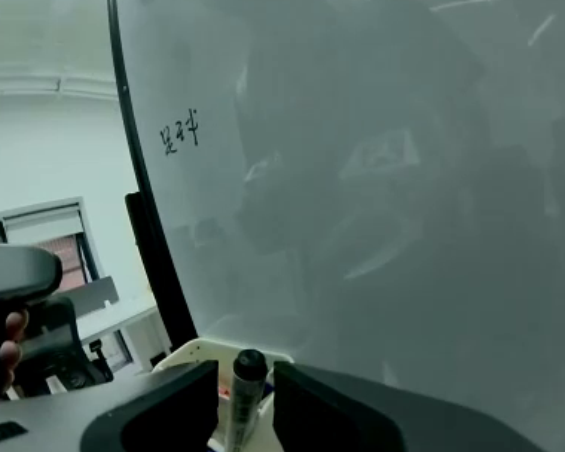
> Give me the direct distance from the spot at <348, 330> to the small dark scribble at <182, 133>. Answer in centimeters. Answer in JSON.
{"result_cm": 19.1}
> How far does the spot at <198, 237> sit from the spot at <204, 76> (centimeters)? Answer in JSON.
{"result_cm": 12.6}
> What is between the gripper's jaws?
A marker with a black cap.
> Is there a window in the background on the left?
Yes, there is.
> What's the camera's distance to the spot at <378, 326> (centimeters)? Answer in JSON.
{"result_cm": 12.6}
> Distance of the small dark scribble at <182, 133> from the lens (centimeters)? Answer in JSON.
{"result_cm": 16.6}
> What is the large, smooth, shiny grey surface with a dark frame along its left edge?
It is a whiteboard.
